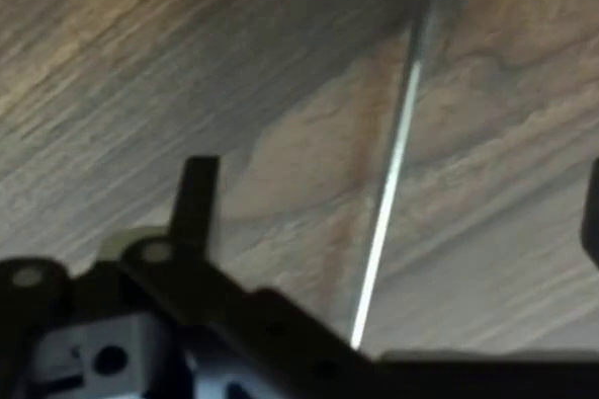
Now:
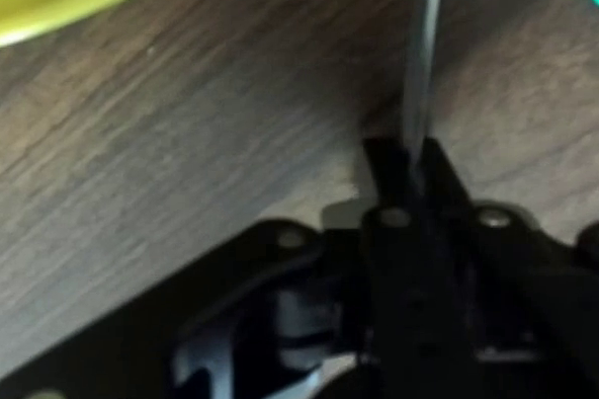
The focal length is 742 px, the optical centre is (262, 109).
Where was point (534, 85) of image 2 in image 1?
out of view
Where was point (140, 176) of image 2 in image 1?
[215, 49]
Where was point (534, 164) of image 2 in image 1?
[560, 52]
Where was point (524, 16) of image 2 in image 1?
out of view
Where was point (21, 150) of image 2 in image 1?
[112, 20]
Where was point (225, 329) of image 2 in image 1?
on the gripper
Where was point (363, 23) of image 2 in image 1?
out of view
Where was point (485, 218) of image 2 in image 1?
on the gripper
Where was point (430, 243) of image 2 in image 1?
on the gripper
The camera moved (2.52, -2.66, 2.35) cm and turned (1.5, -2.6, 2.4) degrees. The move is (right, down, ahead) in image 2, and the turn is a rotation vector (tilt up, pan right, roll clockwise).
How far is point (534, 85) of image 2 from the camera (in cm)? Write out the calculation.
In image 1: out of view, so can't triangulate
Estimated depth ≈ 16.6 cm
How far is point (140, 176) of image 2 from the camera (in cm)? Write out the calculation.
In image 1: (215, 49)
Lens distortion: small
Without the rotation = (215, 49) rotated by (-1.5, 2.6, -2.4) degrees = (247, 70)
Shift in x = 247 − 140 = 107 px
Pixels from centre = 247 − 262 = -15 px
Depth = (focal length × move right − pixels from centre × move ahead) / shift = (742 × 2.52 − (-15) × 2.35) / 107 = (1869.84 − (-35.25)) / 107 = 1905.09 / 107 = 17.8 cm
